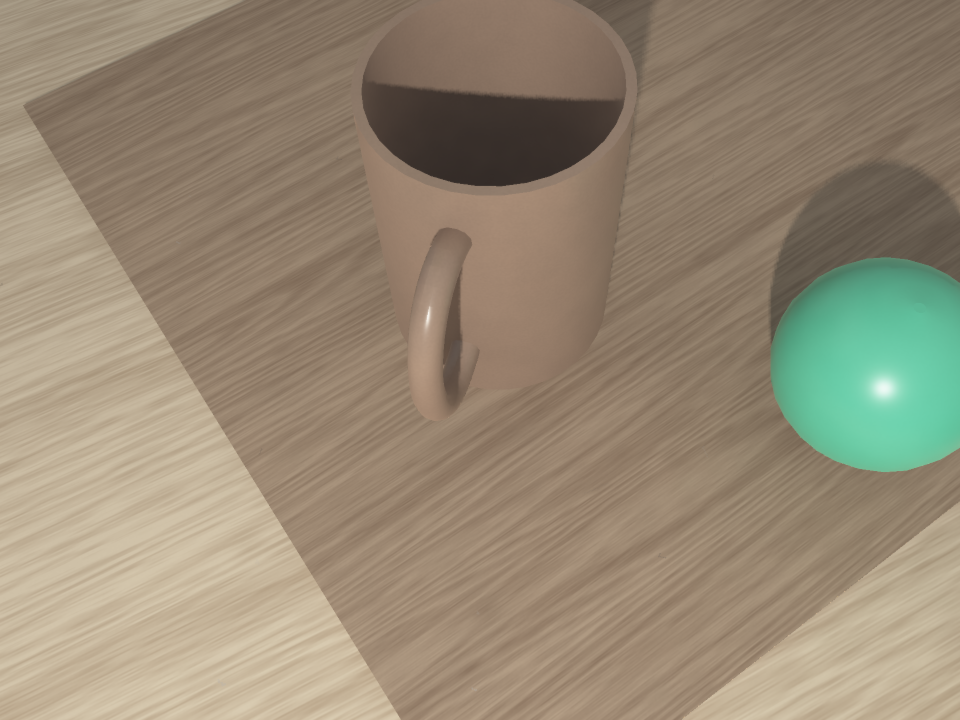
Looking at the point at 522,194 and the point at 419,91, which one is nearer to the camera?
the point at 522,194

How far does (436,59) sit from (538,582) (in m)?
0.167

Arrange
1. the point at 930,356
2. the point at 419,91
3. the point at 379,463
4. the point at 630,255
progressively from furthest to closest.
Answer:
1. the point at 630,255
2. the point at 379,463
3. the point at 419,91
4. the point at 930,356

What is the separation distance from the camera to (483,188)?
246mm

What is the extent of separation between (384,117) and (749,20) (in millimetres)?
211

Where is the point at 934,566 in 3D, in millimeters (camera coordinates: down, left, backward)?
(66, -145, -306)

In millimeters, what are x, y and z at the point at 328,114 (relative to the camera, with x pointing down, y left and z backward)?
(-104, 64, -405)

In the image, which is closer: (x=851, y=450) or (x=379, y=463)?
(x=851, y=450)

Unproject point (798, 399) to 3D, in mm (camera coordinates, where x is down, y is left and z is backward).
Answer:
(12, -96, -290)

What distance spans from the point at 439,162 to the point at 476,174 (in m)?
0.019

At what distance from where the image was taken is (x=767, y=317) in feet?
1.148

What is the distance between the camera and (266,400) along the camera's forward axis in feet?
1.117

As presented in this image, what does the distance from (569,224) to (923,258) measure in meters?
0.171

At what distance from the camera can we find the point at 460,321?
0.992 ft

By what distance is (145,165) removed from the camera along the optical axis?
39.5 cm

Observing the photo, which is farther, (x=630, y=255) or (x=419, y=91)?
(x=630, y=255)

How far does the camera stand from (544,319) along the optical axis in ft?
0.994

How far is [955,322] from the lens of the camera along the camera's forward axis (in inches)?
10.68

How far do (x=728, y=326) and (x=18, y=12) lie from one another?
0.353m

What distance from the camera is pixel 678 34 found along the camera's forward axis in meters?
0.421

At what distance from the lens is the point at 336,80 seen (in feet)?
1.361

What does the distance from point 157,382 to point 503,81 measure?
0.163 metres

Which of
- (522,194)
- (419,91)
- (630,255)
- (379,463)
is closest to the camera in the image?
(522,194)
